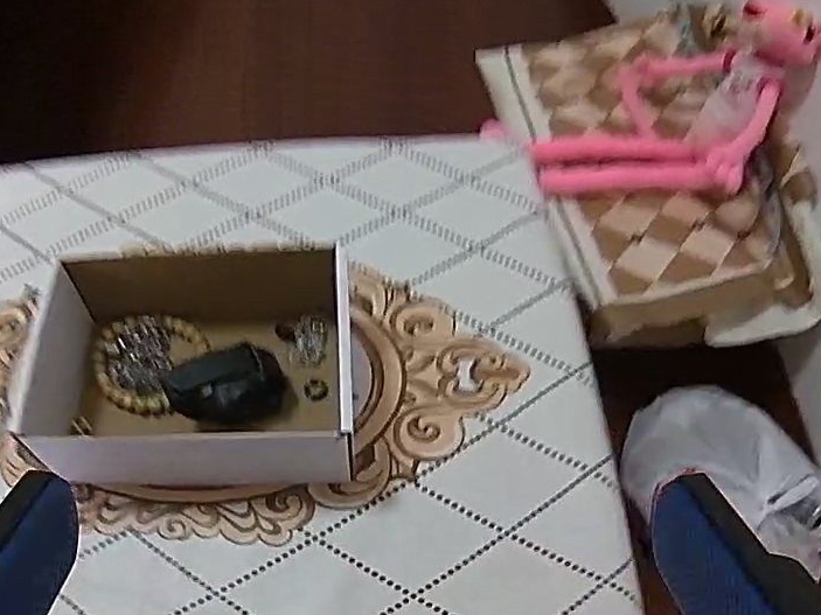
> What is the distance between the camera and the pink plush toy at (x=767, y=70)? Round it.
I'd say 73 cm.
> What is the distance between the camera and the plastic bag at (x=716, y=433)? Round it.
I'd say 74 cm.
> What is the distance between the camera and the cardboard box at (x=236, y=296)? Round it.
I'd say 45 cm.
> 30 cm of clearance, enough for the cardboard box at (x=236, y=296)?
yes
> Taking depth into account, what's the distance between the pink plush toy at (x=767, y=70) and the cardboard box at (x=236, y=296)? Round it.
roughly 67 cm
